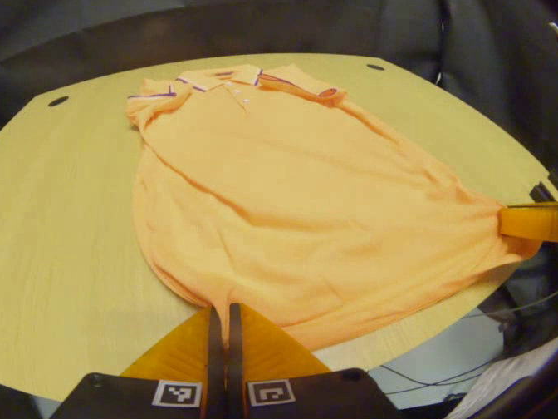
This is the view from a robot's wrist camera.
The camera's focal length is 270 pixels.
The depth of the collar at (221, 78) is 44.1 centimetres.
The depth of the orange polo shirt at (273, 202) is 23.3 centimetres.
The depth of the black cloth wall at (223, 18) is 52.1 centimetres.
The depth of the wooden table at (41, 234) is 18.6 centimetres.
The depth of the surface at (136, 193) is 23.4 centimetres.
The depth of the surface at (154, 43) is 51.1 centimetres.
